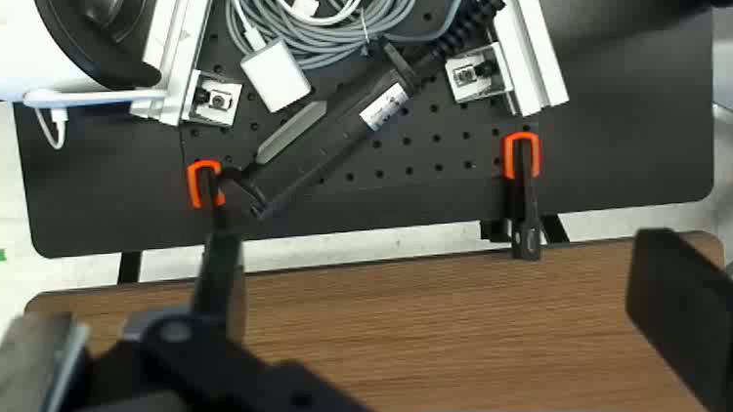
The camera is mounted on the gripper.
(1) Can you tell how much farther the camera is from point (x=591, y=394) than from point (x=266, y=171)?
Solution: Approx. 10.2 centimeters
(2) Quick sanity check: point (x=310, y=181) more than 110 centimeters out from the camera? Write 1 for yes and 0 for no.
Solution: 0
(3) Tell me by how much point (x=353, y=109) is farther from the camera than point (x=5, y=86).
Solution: Approx. 12.3 centimeters
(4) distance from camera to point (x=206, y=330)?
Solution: Approx. 11.3 centimeters
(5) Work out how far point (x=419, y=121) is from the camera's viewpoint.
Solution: Approx. 62.5 centimeters
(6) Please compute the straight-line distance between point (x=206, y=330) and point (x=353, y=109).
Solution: Approx. 47.8 centimeters
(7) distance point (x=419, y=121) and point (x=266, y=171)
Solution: Approx. 14.2 centimeters
